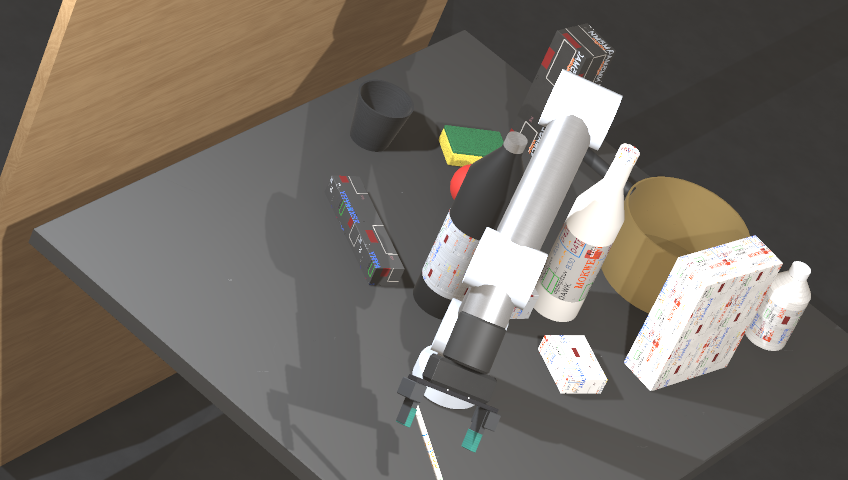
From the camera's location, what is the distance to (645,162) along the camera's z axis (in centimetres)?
656.3

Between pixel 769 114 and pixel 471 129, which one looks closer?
pixel 471 129

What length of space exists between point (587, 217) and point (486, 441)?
1.231 feet

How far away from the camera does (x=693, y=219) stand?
521.4 cm

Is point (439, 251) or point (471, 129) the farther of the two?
point (471, 129)

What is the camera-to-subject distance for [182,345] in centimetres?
467.1

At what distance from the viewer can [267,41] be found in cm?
508.5

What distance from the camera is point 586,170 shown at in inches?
209.33

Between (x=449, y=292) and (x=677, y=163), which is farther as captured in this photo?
(x=677, y=163)

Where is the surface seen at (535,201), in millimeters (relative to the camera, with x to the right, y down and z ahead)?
(142, -49, 4350)

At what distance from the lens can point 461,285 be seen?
4871mm

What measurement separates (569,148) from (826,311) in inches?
83.04

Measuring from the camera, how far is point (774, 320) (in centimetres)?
509.3

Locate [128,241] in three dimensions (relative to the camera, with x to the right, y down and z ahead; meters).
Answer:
(-0.414, 0.002, 4.799)

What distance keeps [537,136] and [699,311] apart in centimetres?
53.0

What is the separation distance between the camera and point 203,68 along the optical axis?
16.322 feet

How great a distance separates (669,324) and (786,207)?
69.35 inches

